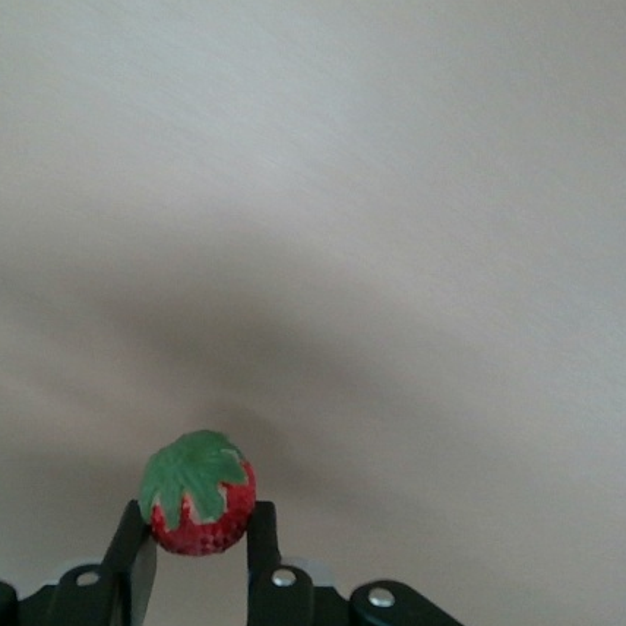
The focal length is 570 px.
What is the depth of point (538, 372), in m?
0.22
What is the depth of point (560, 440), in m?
0.23
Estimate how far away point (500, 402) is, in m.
0.23
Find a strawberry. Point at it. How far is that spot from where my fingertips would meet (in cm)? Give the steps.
Where the fingertips would meet: pixel (198, 535), depth ≈ 16.4 cm
Strawberry: pixel (198, 481), depth ≈ 14.6 cm
Forward = object depth - fingertip depth = 14.6 - 16.4 = -1.8 cm
Right of the fingertips ≈ 0.1 cm
Down from the fingertips ≈ -2.1 cm
Total distance = √(forward² + right² + down²) = √((-1.8)² + 0.1² + (-2.1)²) = 2.8 cm
